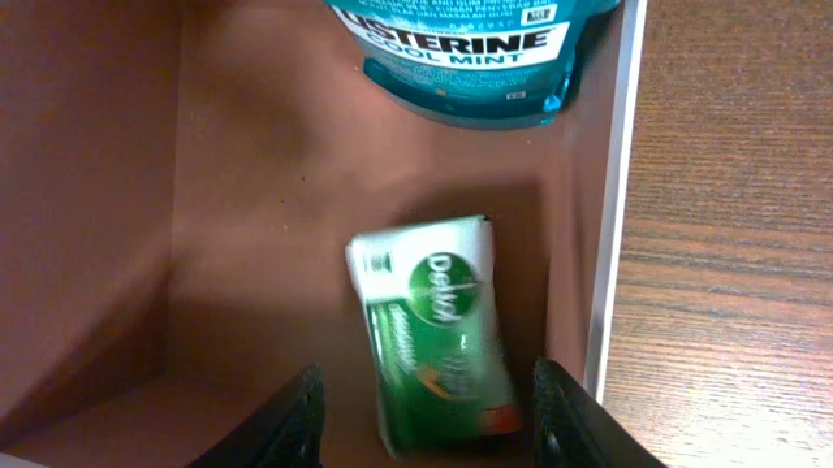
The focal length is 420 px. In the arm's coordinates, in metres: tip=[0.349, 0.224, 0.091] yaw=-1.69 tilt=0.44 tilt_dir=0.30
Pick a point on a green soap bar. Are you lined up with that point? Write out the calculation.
Green soap bar: pixel (421, 265)
Spot straight below the gripper: (451, 311)
Error right in the picture: about -0.012 m
Error up in the picture: about 0.019 m
Picture right, in the arm's axes = (cos(yaw), sin(yaw)) = (cos(-1.69), sin(-1.69)) = (-0.119, -0.993)
Picture up, in the arm's axes = (-sin(yaw), cos(yaw)) = (0.993, -0.119)
Move = error right * picture right + error up * picture up = -0.012 * (-0.119, -0.993) + 0.019 * (0.993, -0.119) = (0.020, 0.010) m
Target = tip + move = (0.349, 0.224) + (0.020, 0.010) = (0.369, 0.234) m
Length of the move = sqrt(0.020^2 + 0.010^2) = 0.022 m
Lined up (within 0.02 m)? 0.022 >= 0.02, so no
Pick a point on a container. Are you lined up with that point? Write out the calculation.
Container: pixel (210, 151)
Spot straight below the gripper: (451, 311)
Error right in the picture: about -0.127 m
Error up in the picture: about 0.073 m
Picture right, in the arm's axes = (cos(yaw), sin(yaw)) = (cos(-1.69), sin(-1.69)) = (-0.119, -0.993)
Picture up, in the arm's axes = (-sin(yaw), cos(yaw)) = (0.993, -0.119)
Move = error right * picture right + error up * picture up = -0.127 * (-0.119, -0.993) + 0.073 * (0.993, -0.119) = (0.088, 0.117) m
Target = tip + move = (0.349, 0.224) + (0.088, 0.117) = (0.437, 0.341) m
Length of the move = sqrt(0.088^2 + 0.117^2) = 0.146 m
Lined up (within 0.02 m)? 0.146 >= 0.02, so no
